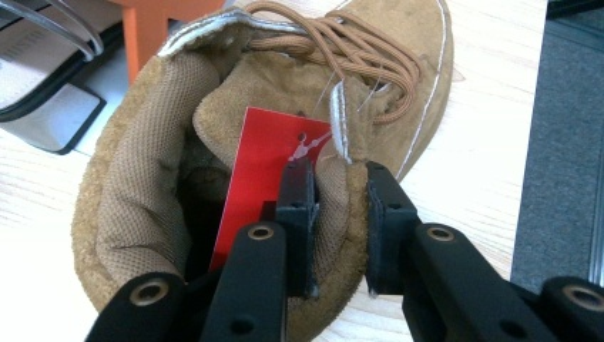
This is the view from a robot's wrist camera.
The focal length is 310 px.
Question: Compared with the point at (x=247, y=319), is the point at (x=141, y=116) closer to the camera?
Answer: Nope

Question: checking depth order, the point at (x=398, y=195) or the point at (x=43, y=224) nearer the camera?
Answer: The point at (x=398, y=195) is nearer.

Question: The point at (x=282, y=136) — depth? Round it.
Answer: About 0.11 m from the camera.

